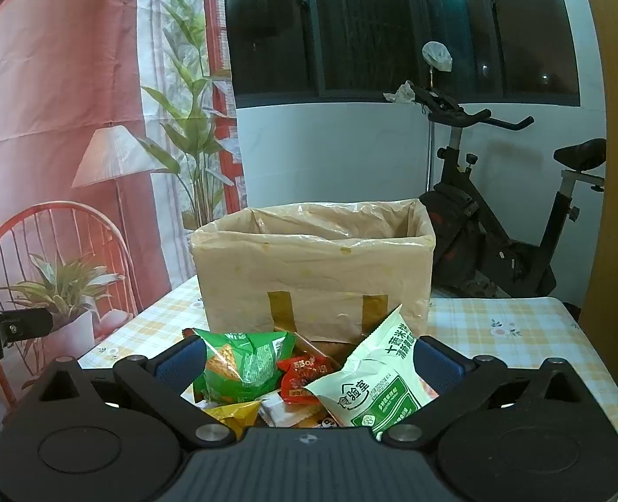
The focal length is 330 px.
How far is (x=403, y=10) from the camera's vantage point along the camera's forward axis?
1582mm

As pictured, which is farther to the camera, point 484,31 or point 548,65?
point 484,31

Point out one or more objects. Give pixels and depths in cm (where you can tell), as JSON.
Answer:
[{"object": "exercise bike", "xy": [488, 232], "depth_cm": 126.0}, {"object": "dark window", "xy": [400, 30]}, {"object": "checked tablecloth", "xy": [510, 319], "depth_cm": 52.6}]

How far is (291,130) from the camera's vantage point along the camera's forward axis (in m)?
1.393

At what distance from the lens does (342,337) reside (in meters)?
0.381

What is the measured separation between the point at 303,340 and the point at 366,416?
16.5cm

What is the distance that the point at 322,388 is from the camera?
0.247m

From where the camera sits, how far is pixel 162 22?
667 mm

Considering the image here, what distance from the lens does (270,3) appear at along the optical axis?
1327mm

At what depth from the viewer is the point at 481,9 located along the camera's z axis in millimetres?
1260

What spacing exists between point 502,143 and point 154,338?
1599 millimetres

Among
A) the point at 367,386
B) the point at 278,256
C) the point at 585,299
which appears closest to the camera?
the point at 367,386

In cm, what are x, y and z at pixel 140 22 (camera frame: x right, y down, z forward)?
(-42.8, -58.6, 60.2)

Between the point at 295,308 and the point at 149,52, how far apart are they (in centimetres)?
75.2

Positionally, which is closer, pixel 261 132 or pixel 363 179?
pixel 261 132

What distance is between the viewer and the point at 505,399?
0.231 feet

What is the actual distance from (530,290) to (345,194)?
0.970 meters

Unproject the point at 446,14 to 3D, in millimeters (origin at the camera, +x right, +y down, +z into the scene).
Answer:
(843, -1472, 1506)
